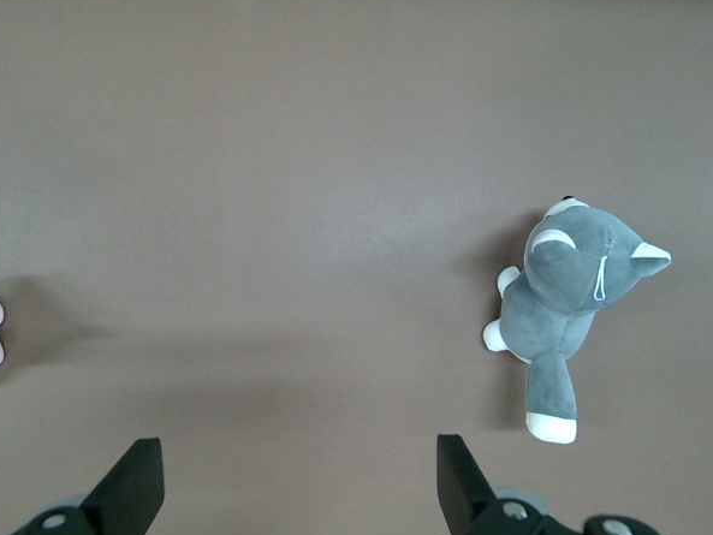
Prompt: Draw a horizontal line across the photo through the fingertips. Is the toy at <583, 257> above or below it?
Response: Above.

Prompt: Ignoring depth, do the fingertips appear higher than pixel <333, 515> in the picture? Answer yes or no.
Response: Yes.

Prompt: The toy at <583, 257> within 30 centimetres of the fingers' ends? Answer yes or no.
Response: No.

